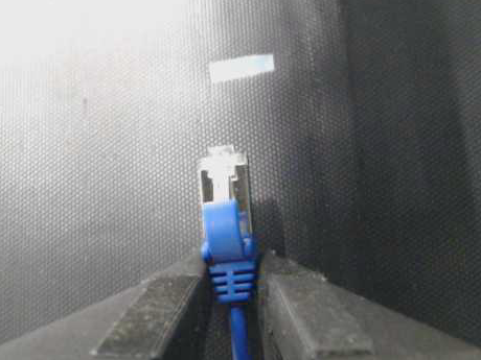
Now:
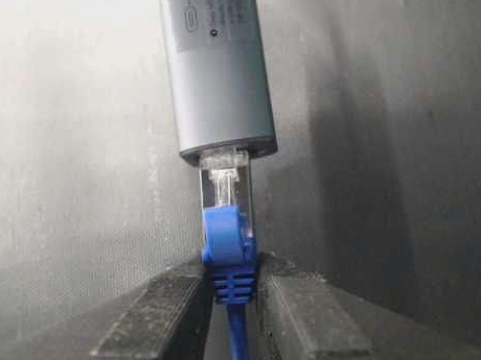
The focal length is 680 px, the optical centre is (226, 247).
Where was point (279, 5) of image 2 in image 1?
out of view
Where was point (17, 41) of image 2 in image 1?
out of view
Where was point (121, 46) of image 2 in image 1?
out of view
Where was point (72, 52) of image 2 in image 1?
out of view
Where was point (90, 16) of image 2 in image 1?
out of view
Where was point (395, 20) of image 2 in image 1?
out of view
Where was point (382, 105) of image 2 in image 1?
out of view
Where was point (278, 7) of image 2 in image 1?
out of view
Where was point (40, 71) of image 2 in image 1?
out of view
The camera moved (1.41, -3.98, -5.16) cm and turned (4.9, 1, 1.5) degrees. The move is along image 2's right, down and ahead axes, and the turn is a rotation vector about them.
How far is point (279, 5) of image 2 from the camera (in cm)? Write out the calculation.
In image 1: out of view, so can't triangulate
Depth by eye ≈ 25.1 cm
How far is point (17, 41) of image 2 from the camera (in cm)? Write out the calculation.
In image 1: out of view, so can't triangulate
Depth by eye ≈ 26.6 cm
